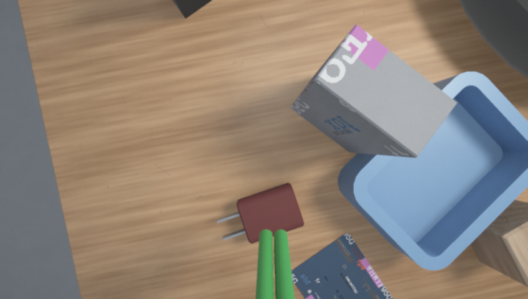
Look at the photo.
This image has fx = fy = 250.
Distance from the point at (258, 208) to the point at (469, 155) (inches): 6.1 inches
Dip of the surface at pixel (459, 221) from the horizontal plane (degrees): 90 deg
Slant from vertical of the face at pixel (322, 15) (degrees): 90 deg
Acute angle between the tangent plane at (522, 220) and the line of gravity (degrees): 1 deg
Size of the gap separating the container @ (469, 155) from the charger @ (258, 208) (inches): 1.3 inches
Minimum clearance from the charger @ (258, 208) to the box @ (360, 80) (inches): 1.7 inches
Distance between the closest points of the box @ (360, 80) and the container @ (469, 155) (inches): 0.2 inches
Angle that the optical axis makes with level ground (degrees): 88 deg
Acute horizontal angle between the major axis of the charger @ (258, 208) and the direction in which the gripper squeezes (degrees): 18 deg
